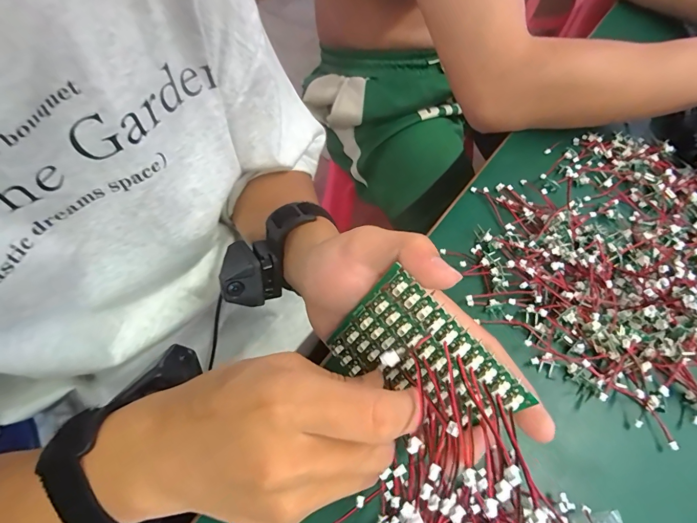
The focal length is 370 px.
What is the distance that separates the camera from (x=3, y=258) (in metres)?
0.20

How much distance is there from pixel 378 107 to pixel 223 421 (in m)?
0.56

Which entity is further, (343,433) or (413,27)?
(413,27)

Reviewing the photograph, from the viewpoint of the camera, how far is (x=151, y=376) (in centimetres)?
21.5

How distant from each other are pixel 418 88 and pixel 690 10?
1.187 feet

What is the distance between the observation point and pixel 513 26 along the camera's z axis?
0.35 metres

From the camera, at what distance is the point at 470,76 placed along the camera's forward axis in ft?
1.23

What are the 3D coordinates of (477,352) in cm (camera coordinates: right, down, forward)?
(5.6, 3.9, 16.0)

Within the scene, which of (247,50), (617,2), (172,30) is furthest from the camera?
(617,2)

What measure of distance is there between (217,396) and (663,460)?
28.7 centimetres

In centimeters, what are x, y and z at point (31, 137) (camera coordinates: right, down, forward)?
(-15.5, -6.1, 18.1)

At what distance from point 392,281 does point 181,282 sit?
9.87 inches

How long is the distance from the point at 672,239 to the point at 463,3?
28.8 cm

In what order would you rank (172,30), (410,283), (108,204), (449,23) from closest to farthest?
(410,283), (172,30), (108,204), (449,23)

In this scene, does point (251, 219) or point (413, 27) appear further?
point (413, 27)

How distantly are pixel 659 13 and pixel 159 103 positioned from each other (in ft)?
2.20

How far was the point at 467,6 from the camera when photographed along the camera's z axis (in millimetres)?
360

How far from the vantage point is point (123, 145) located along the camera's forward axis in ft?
0.71

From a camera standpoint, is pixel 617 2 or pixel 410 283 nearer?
pixel 410 283

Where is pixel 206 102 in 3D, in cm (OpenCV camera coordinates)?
(-9.6, -10.8, 25.1)

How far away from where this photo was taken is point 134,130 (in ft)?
0.70

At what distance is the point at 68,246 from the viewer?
0.24 m

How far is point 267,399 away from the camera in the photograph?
0.14 meters
